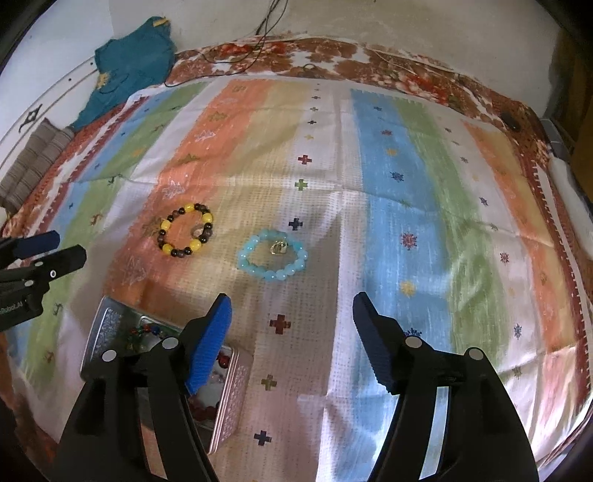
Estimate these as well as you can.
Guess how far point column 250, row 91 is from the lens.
45.0 cm.
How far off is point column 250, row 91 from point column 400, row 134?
35.4 cm.
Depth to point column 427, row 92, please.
50.6 cm.
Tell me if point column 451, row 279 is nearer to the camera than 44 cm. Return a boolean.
True
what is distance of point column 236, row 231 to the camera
26.3 cm.
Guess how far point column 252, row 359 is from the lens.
18.8 cm.
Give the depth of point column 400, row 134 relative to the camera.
37.6 cm.
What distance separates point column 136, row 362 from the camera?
6.4 cm.
